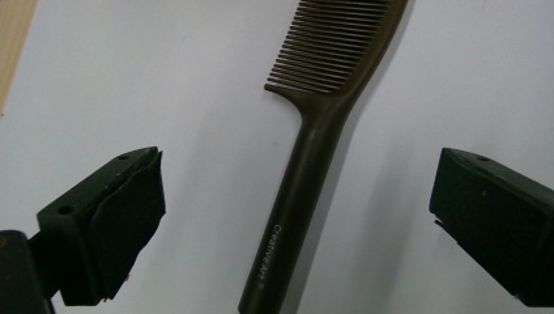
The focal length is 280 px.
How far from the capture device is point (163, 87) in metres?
0.172

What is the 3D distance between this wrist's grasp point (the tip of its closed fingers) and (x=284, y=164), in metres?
0.034

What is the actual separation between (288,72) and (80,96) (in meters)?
0.150

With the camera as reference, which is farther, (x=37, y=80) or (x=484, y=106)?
(x=37, y=80)

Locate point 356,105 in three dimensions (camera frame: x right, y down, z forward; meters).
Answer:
(0.038, -0.025, 0.136)

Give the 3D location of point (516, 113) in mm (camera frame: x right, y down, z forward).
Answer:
(98, -18, 115)

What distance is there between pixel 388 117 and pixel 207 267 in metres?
0.121

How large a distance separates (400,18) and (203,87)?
108 millimetres

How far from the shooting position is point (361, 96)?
0.135 m

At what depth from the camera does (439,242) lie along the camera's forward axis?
4.74 inches

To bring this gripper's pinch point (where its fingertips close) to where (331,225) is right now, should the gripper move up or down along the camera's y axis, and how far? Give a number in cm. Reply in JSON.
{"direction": "down", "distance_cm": 3.1}

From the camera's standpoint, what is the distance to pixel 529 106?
0.114 m

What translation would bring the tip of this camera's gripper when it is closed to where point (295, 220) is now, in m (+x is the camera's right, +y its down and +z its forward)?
(-0.001, 0.026, 0.016)

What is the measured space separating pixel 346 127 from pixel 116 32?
0.165m

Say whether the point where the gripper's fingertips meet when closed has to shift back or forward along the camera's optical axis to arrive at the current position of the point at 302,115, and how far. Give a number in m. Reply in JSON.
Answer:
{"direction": "forward", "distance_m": 0.024}

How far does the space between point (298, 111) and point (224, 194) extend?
5.9 cm

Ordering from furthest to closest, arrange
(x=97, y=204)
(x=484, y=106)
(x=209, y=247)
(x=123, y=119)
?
(x=123, y=119)
(x=209, y=247)
(x=484, y=106)
(x=97, y=204)

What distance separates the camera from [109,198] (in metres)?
0.067

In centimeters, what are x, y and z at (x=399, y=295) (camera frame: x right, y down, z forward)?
(5.4, 6.0, 12.4)

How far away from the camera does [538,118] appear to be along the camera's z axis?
4.45 inches

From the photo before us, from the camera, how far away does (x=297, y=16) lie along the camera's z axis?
0.481 ft

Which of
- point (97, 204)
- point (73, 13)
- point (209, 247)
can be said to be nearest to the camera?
point (97, 204)

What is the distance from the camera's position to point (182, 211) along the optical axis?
161 mm

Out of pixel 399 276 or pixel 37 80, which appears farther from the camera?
pixel 37 80

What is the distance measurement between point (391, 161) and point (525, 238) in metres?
0.071

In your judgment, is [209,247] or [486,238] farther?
[209,247]

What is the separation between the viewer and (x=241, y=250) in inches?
5.84
